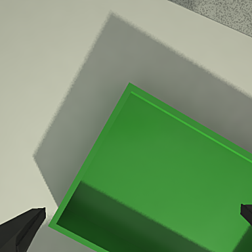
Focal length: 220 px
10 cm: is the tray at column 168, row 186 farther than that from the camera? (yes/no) Yes.
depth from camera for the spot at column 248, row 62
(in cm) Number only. 26.0
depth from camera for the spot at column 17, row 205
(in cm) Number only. 27.8
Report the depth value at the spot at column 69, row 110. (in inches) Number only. 10.4
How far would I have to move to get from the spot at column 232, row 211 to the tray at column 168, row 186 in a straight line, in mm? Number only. 89
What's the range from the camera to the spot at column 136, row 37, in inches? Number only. 10.1
